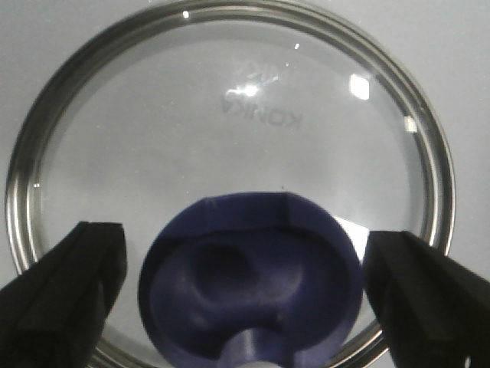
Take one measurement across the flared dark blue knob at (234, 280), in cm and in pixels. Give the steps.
Physical size: about 6.0 cm
Endpoints: (139, 280), (362, 280)
Apparent size = 362 - 139 = 223 px
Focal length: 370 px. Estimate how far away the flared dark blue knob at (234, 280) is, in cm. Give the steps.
Distance = focal length * physical size / apparent size = 370 * 6.0 / 223 = 10.0 cm
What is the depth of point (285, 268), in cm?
10.7
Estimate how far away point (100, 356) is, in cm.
15.9
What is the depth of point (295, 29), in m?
0.14
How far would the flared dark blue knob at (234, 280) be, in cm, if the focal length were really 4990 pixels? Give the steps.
Distance = focal length * physical size / apparent size = 4990 * 6.0 / 223 = 134.3 cm
